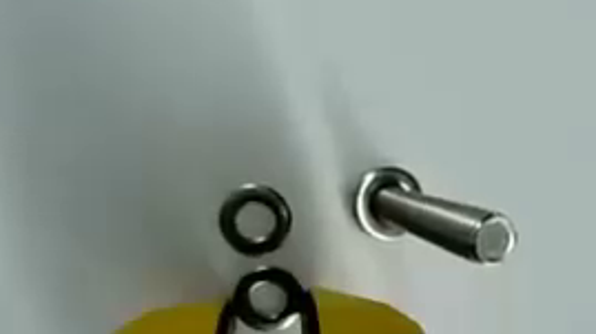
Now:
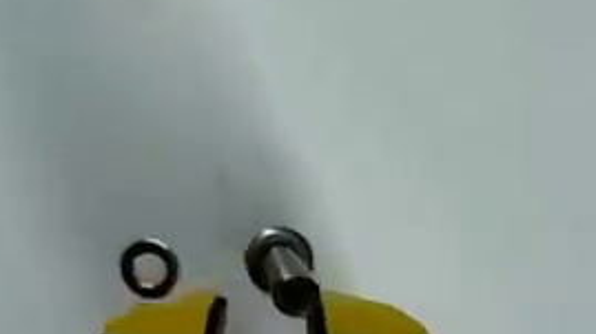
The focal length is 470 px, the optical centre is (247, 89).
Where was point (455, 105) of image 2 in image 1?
[568, 78]
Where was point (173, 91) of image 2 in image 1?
[304, 17]
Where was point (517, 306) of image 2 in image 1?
[589, 286]
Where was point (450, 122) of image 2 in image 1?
[563, 95]
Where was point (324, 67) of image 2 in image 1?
[461, 17]
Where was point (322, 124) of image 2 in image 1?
[455, 77]
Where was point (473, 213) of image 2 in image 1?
[571, 188]
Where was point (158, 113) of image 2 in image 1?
[284, 39]
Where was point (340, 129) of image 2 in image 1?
[470, 84]
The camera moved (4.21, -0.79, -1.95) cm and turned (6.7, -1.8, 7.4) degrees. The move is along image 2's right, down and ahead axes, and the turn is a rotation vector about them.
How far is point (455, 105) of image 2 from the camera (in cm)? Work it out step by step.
Same point in image 1: (568, 78)
Lens distortion: too large to triangulate
Depth ~ 14.9 cm
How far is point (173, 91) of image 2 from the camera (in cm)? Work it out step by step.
Same point in image 1: (304, 17)
Lens distortion: small
With the camera's turn undone = (304, 17) rotated by (-6.7, 1.8, -7.4) degrees = (312, 65)
Disparity in x = 312 - 173 = 139 px
Pixels from centre = 312 - 247 = 65 px
Depth = (focal length * move right - pixels from centre * move ahead) / disparity = (470 * 4.21 - 65 * (-1.95)) / 139 = (1978.7 - (-126.75)) / 139 = 2105.45 / 139 = 15.1 cm
